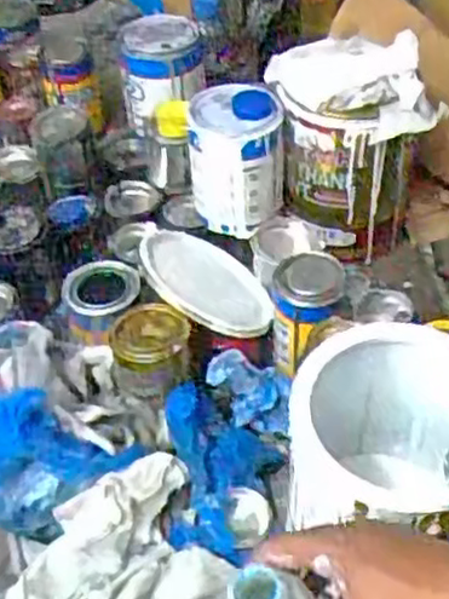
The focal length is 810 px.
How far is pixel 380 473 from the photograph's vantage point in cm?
79.5

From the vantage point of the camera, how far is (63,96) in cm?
107.0

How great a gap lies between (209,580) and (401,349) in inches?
9.76

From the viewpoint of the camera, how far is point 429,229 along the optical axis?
1002 mm

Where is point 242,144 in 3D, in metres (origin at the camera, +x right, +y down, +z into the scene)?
(0.019, -0.160, 0.834)

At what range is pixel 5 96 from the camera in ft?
3.647

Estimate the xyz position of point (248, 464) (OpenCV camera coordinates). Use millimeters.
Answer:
(23, 152, 764)

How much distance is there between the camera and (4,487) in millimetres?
682

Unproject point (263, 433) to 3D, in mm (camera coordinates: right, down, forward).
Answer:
(39, 131, 804)

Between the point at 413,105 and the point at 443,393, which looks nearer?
the point at 443,393

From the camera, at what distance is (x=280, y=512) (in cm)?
75.1

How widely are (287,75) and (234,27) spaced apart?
0.245m

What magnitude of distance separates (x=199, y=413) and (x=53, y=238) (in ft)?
0.904

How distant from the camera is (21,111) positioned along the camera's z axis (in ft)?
3.634

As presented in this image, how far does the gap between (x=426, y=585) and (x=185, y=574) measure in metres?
0.310

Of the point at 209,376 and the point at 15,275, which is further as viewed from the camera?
the point at 15,275

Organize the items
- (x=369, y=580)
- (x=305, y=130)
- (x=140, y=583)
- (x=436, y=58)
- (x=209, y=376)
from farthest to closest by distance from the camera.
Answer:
(x=436, y=58) → (x=305, y=130) → (x=209, y=376) → (x=140, y=583) → (x=369, y=580)

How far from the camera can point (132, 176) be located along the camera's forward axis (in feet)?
3.208

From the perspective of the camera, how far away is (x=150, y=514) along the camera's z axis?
725mm

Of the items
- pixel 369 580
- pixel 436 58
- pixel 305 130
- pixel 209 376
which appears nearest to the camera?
pixel 369 580

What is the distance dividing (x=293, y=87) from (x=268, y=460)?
15.01 inches

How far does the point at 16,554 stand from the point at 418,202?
58.5 centimetres

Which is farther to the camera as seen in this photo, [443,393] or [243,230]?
[243,230]
